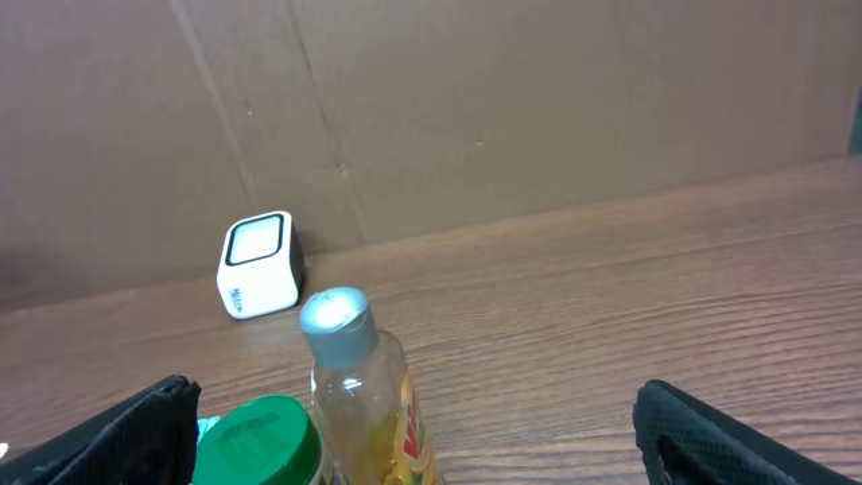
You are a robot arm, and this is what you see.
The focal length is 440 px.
To centre the green-lidded jar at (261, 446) in the photo, should the green-lidded jar be slid right or left, as seen from the camera? -> right
If the gripper's shell got scuffed by the green-lidded jar, which side, right or left in the camera's view, would the scuff least likely be on? -> right
